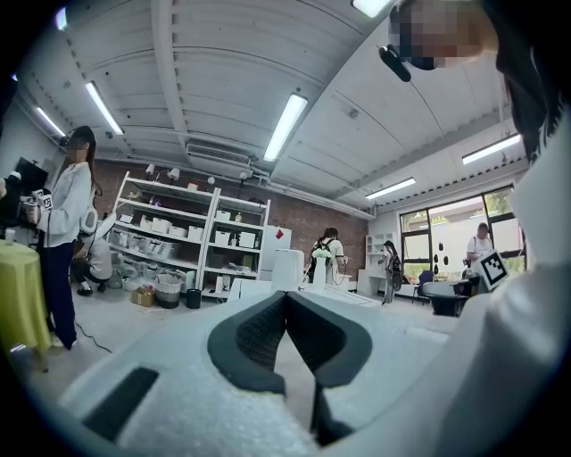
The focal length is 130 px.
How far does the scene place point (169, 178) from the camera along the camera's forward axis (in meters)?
2.11

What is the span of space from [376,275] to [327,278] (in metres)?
3.05

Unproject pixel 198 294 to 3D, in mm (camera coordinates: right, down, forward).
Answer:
(-1396, 1085, 1778)

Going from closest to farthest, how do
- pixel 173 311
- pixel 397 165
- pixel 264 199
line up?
pixel 173 311 < pixel 397 165 < pixel 264 199

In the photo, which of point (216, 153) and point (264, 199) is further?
point (264, 199)

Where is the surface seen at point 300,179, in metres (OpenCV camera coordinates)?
(0.362, -1.227, 3.477)

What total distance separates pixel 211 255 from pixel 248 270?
69.2cm

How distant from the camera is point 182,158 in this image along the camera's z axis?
2559mm

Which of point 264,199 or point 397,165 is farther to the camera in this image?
point 264,199

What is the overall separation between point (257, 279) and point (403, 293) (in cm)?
420.4

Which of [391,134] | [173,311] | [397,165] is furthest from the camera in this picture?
[397,165]

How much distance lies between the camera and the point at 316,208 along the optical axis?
3892 mm

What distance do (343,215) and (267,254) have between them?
9.894ft

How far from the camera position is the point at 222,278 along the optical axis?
2.20 meters

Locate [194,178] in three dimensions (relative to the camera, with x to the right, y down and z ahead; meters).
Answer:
(-2.186, -1.139, 2.755)

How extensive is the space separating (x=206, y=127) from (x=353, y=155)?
2.80m

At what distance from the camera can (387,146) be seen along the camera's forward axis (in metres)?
1.86

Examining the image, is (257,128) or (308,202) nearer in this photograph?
(257,128)

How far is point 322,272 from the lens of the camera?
3.327ft

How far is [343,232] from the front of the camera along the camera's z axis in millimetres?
4179

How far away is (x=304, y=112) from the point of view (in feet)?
5.06

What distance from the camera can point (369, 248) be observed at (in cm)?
437.2

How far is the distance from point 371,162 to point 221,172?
3265mm
